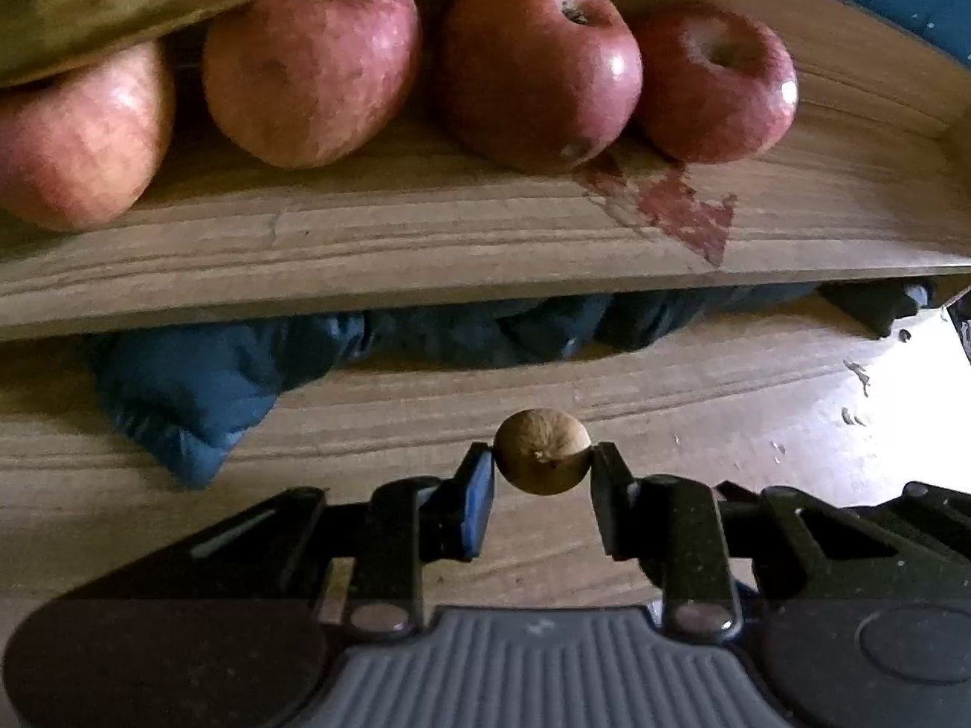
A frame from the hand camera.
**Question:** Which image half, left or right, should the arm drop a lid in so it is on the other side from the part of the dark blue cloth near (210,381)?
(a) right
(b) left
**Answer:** (a) right

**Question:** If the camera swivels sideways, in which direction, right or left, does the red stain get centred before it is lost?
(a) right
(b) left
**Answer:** (a) right

